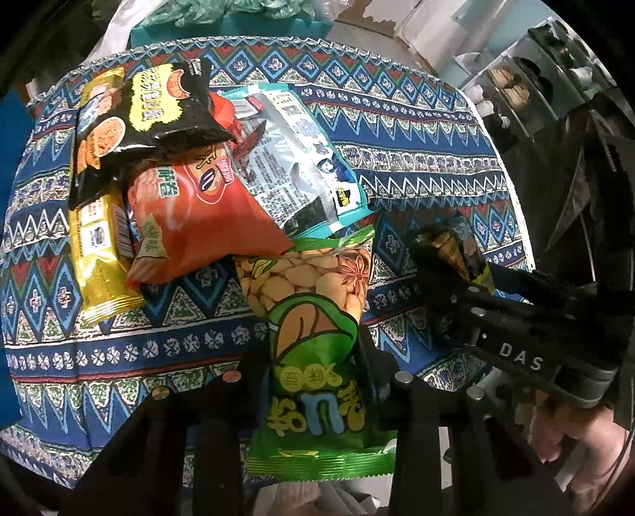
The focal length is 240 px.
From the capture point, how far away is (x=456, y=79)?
737 mm

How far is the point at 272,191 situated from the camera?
0.512 ft

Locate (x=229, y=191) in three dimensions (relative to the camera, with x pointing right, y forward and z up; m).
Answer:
(-0.050, 0.130, 0.044)

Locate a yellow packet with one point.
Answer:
(99, 254)

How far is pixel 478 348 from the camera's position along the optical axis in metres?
0.083

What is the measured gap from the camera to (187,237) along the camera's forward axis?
0.394 feet

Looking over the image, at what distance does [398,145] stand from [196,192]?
209mm

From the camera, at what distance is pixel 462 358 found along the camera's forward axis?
0.170m

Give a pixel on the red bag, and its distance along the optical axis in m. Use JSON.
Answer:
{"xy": [198, 222], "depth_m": 0.123}

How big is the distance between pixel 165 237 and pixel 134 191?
0.040m

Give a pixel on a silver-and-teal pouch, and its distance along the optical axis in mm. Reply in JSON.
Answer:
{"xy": [301, 167], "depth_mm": 163}

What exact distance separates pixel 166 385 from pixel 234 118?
0.188 metres

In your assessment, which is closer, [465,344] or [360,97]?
[465,344]

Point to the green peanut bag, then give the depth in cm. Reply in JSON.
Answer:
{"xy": [317, 341], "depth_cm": 9.1}

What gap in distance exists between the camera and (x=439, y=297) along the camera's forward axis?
12.9cm

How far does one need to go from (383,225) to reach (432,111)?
0.692ft

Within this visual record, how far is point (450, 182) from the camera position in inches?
9.41

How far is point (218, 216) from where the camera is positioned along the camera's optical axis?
0.128 meters

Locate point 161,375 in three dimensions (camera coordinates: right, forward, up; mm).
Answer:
(-93, 114, -65)

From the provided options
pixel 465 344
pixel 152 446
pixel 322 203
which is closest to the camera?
pixel 152 446

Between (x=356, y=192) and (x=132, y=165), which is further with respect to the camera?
(x=356, y=192)
